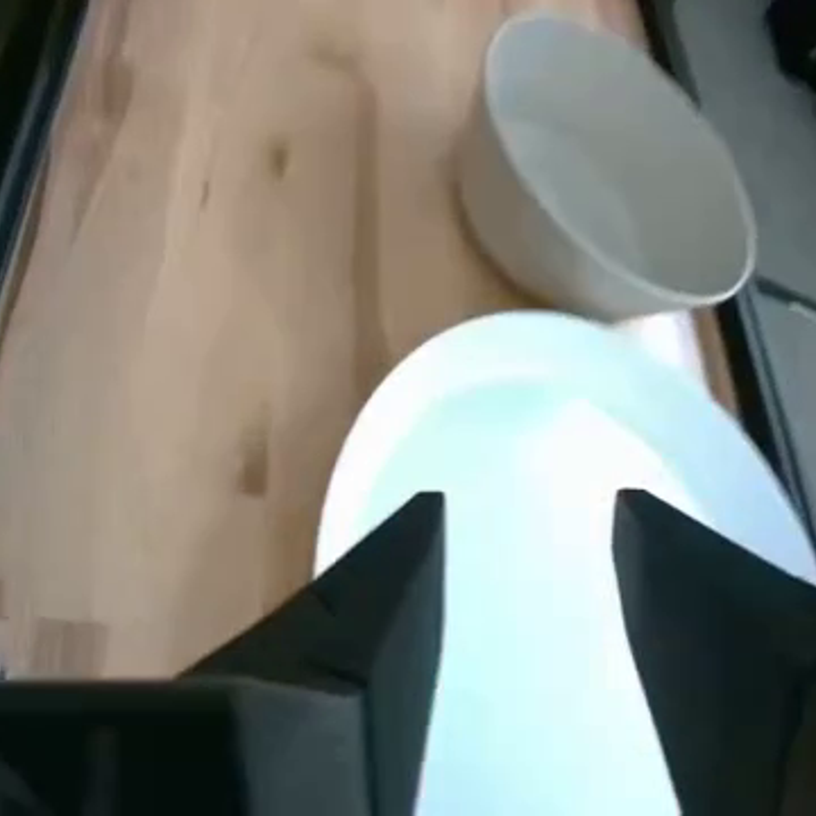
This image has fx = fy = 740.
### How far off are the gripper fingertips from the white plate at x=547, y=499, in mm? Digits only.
219

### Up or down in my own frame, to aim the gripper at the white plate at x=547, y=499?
down

